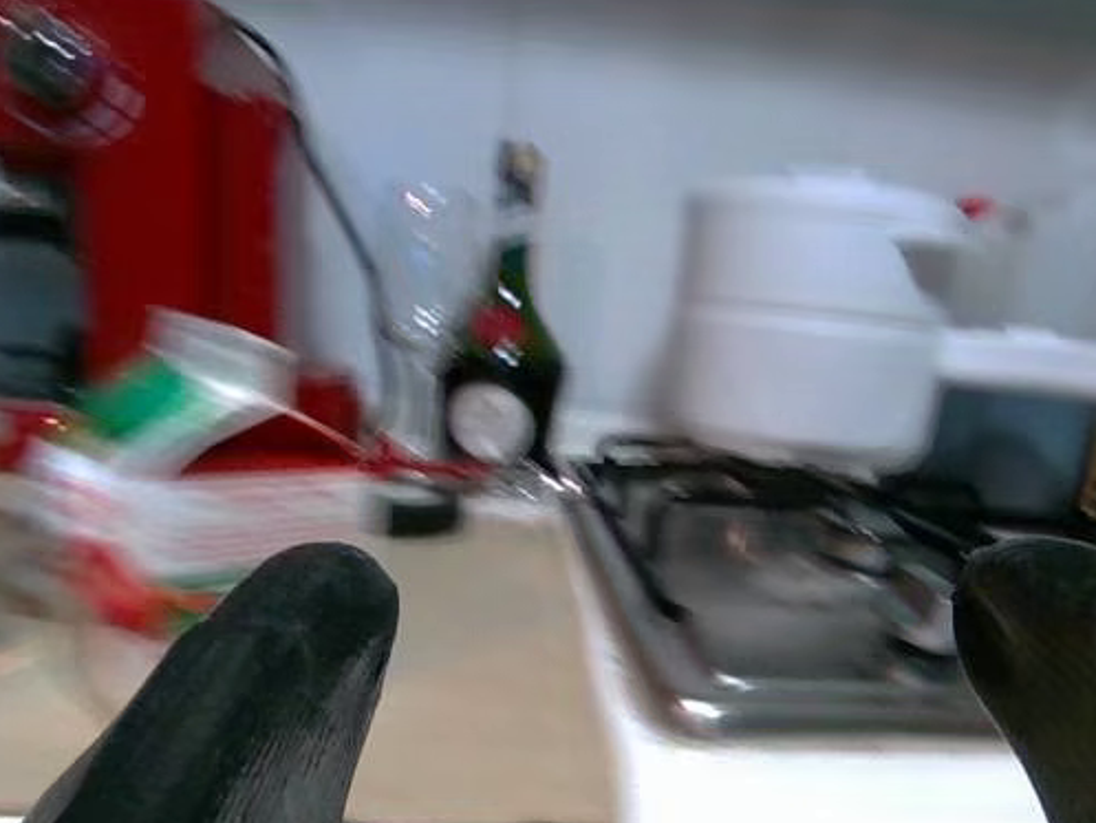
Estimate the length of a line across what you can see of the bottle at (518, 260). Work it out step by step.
Real size ≈ 23.0 cm
Edges: (489, 461), (535, 147)
Apparent size = √((535 - 489)² + (461 - 147)²) = 317 px
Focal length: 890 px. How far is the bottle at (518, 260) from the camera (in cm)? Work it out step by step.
Distance = focal length · real size / apparent size = 890 · 23.0 / 317 = 64.6 cm
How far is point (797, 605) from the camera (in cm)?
38.9
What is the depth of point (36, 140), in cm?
49.1
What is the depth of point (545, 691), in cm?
30.2
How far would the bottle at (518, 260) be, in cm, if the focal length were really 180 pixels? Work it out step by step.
Distance = focal length · real size / apparent size = 180 · 23.0 / 317 = 13.1 cm
